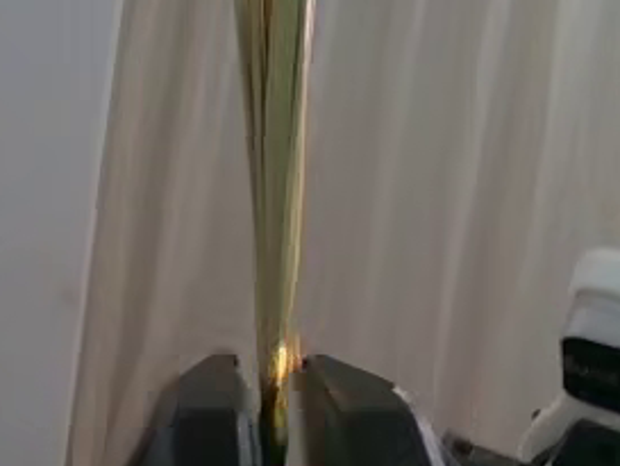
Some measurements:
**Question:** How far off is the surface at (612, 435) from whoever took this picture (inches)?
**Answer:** 10.3 inches

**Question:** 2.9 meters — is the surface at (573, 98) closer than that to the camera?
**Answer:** yes

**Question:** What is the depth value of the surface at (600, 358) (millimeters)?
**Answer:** 246 millimeters

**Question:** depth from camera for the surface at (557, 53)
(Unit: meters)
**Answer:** 1.385 meters

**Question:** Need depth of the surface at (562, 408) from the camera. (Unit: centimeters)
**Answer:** 27.4 centimeters

